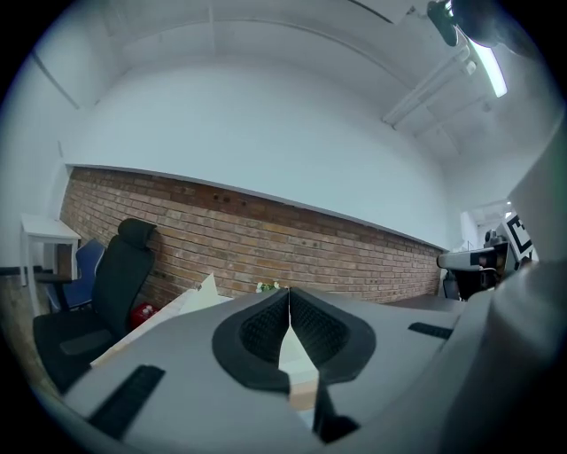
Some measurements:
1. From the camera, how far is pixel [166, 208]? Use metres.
Around 0.737 m.
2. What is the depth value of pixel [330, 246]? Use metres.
Around 0.954 m.
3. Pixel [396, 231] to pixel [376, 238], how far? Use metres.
Around 0.193 m.
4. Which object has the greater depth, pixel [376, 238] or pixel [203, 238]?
Pixel [376, 238].
